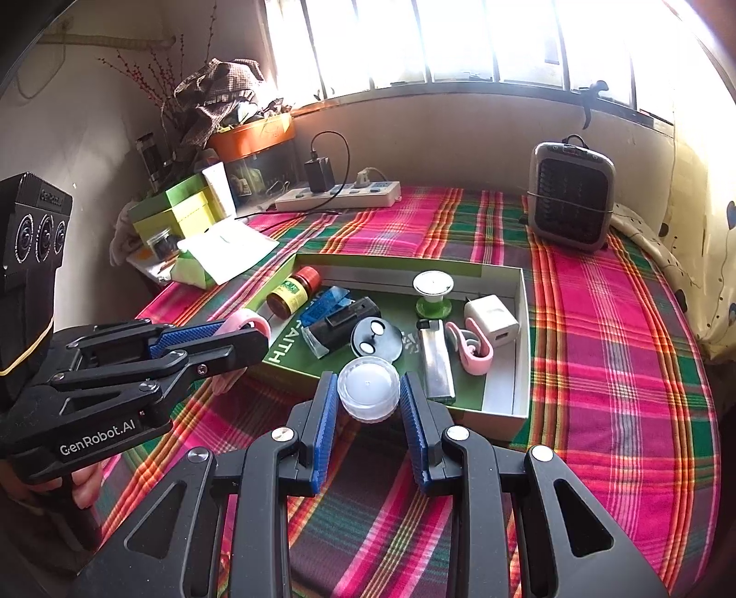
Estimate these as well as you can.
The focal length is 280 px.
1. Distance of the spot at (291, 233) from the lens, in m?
0.46 m from the camera.
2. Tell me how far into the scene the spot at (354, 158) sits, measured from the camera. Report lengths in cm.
The camera is 63 cm from the spot at (354, 158).
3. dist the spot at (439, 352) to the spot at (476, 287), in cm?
Somewhere around 9 cm.
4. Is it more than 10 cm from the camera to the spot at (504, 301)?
Yes.
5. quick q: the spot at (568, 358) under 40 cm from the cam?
Yes.
